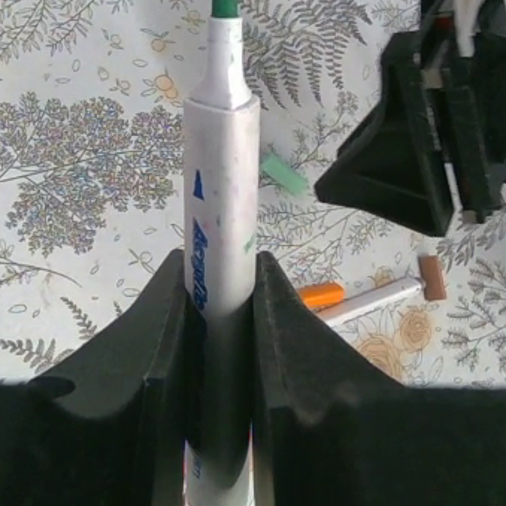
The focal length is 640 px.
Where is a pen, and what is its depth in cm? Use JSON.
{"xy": [223, 106], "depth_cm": 9.7}
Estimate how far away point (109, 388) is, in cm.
7.1
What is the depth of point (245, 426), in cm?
11.5
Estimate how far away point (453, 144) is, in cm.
28.3
